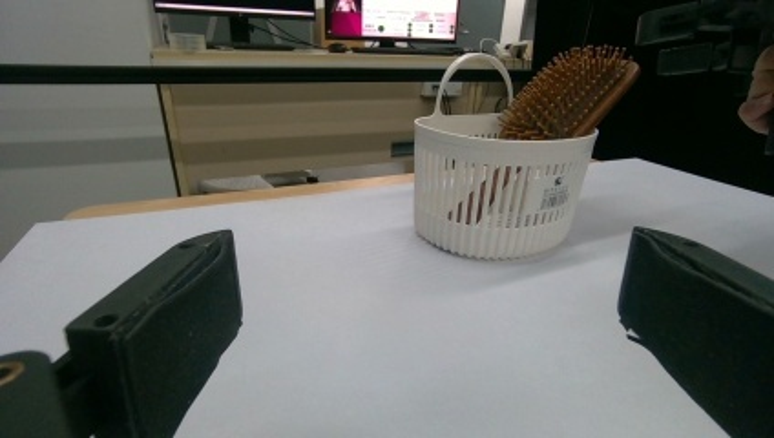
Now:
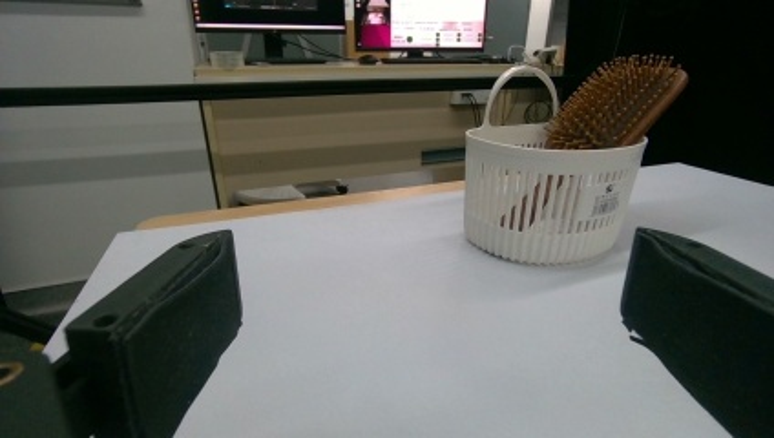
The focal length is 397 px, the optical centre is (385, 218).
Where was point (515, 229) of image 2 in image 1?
[463, 222]
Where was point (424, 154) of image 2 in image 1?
[394, 145]
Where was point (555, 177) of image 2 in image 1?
[503, 169]
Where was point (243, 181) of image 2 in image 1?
[206, 170]
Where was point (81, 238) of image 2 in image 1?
[26, 228]
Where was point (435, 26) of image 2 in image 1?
[407, 16]
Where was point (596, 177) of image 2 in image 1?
[544, 169]
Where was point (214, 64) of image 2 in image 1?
[173, 47]
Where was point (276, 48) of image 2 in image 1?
[243, 33]
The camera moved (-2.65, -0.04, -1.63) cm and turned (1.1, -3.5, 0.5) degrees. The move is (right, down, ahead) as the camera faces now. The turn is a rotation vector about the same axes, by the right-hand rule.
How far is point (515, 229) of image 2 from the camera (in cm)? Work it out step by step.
Match in image 1: (463, 222)
Lens distortion: small
With the camera's turn undone = (463, 222) rotated by (-1.1, 3.5, -0.5) degrees = (489, 229)
Parallax in x = 489 - 515 = -26 px
Pixels from centre = 489 - 385 = 104 px
Depth = (focal length · move right - pixels from centre · move ahead) / parallax = (397 · (-2.65) - 104 · (-1.63)) / (-26) = (-1052.05 - (-169.52)) / (-26) = -882.53 / (-26) = 33.9 cm
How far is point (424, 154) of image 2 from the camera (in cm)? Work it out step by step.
Match in image 1: (394, 145)
Lens distortion: small
With the camera's turn undone = (394, 145) rotated by (-1.1, 3.5, -0.5) degrees = (418, 152)
Parallax in x = 418 - 424 = -6 px, too small to triangulate
Estimated depth ≈ 165.4 cm
